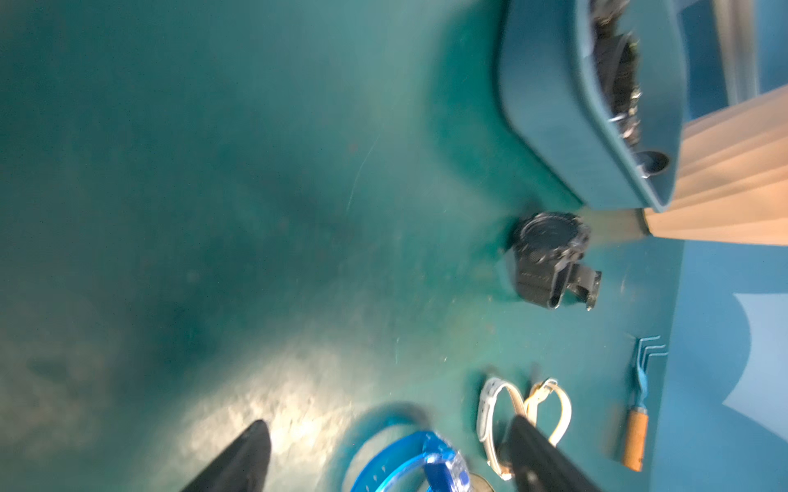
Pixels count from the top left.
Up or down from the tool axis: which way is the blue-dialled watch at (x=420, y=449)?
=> down
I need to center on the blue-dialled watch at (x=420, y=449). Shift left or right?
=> right
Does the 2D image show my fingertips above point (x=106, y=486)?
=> yes
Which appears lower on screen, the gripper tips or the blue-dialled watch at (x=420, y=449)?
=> the blue-dialled watch at (x=420, y=449)
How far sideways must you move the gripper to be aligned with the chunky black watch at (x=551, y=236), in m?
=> 0.124 m right
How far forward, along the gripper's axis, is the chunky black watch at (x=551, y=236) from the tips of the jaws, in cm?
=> 13.3 cm
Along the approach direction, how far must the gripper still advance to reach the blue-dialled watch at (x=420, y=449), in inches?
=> 1.5 in
